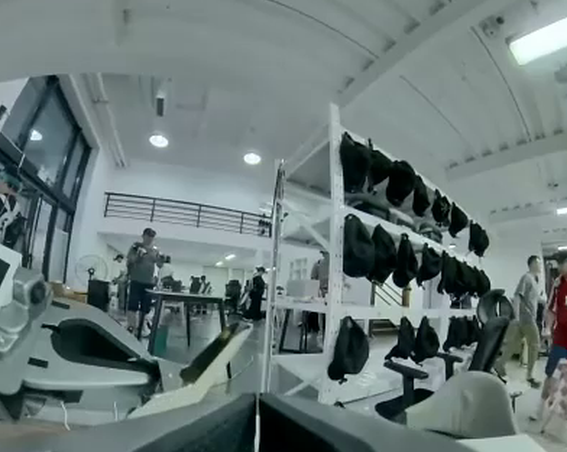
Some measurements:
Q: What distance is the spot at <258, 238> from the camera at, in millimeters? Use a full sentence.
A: The spot at <258, 238> has a depth from the camera of 6685 millimeters.
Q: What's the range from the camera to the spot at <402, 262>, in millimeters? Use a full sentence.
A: In camera coordinates, the spot at <402, 262> has a depth of 984 millimeters.
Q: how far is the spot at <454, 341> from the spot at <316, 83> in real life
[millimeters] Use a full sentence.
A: Taking depth into account, the spot at <316, 83> and the spot at <454, 341> are 2321 millimeters apart.
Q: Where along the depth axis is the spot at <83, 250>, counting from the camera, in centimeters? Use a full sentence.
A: The spot at <83, 250> appears at a camera distance of 418.6 centimeters.
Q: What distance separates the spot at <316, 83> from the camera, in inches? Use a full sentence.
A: From the lens, the spot at <316, 83> is about 74.1 inches away.
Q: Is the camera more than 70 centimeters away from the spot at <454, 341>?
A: Yes
